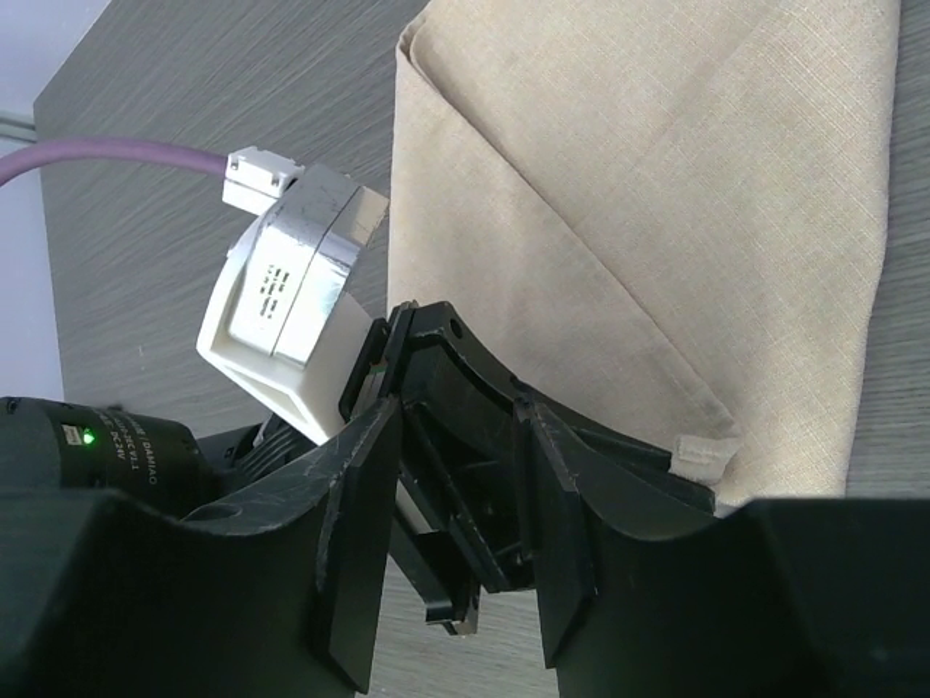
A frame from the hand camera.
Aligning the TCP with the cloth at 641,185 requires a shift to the right.
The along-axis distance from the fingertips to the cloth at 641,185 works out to 5.4 inches.
